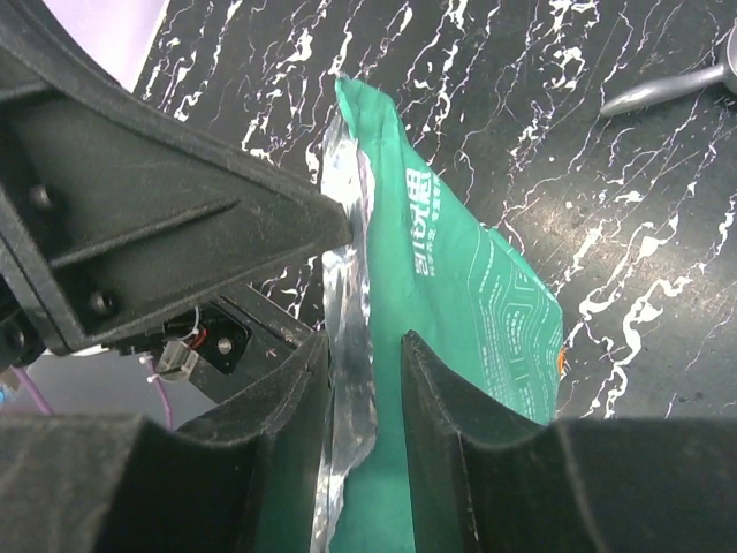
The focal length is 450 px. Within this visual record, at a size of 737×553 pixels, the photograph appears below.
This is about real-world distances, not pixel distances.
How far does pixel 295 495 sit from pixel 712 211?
46.0 centimetres

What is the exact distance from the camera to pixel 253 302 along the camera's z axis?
57.7 cm

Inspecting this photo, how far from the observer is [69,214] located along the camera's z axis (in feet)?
0.38

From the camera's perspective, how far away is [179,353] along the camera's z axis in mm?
615

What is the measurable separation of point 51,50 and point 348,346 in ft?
0.35

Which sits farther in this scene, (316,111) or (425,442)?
(316,111)

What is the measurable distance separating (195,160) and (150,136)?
12 mm

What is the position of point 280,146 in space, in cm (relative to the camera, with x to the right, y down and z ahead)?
(-11.0, -16.6, 55.8)

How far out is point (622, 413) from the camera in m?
0.42

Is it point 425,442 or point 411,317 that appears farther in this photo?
point 411,317

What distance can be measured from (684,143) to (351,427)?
427 millimetres

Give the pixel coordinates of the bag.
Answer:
[461, 277]

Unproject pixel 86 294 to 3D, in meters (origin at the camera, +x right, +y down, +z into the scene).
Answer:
(-0.075, 0.003, 0.118)

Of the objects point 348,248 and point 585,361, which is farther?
point 585,361

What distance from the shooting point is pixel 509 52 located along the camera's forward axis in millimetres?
460

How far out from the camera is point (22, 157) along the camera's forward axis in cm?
10.7

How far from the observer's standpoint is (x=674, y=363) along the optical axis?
40.8 cm

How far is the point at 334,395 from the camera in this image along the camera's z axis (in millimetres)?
146
